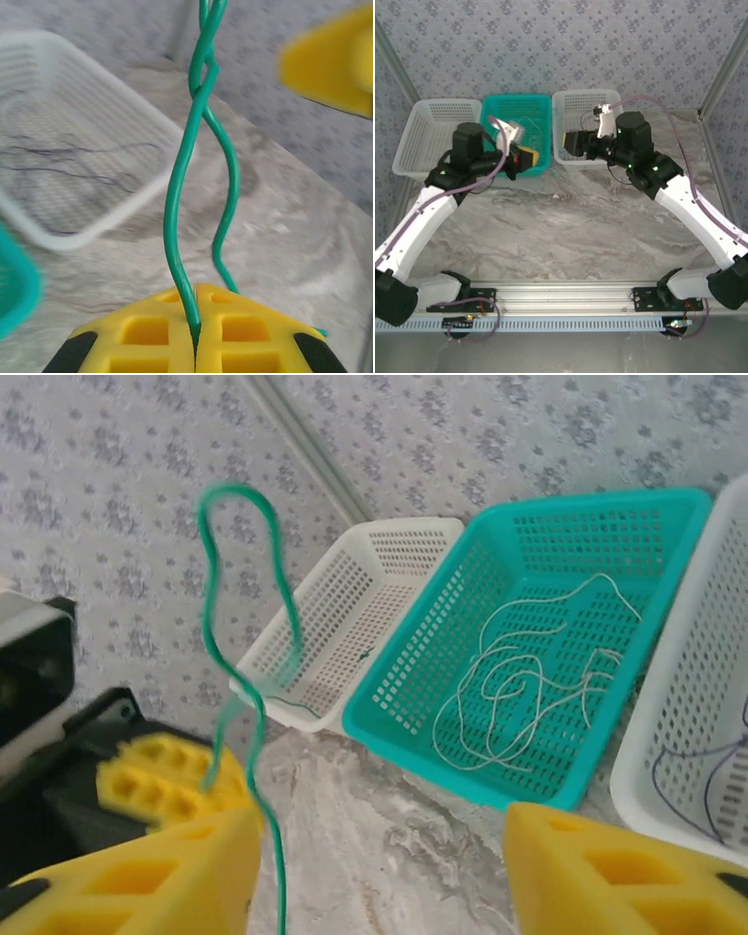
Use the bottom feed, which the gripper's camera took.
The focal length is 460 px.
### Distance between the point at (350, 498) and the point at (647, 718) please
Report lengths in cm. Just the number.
63.5

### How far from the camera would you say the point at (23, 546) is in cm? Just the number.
54.2

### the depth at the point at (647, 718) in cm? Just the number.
31.9

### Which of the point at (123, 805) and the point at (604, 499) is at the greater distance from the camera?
point at (604, 499)

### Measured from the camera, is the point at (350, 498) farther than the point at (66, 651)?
yes

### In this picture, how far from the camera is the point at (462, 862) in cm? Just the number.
43.6

